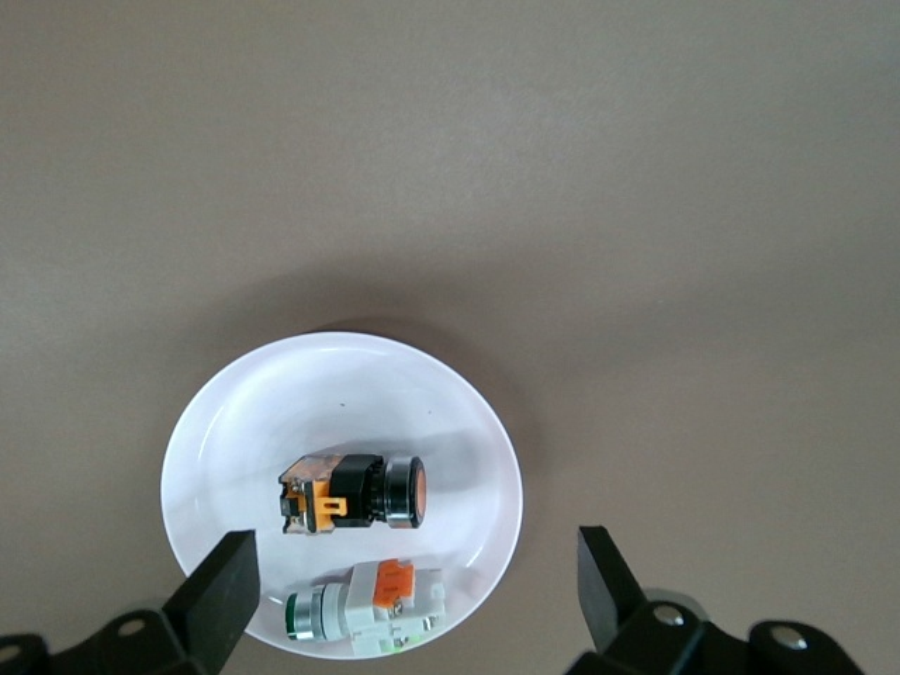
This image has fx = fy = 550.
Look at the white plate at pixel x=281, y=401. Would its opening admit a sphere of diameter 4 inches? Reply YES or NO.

YES

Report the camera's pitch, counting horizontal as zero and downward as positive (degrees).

78

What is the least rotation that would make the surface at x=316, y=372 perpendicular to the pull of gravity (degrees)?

2

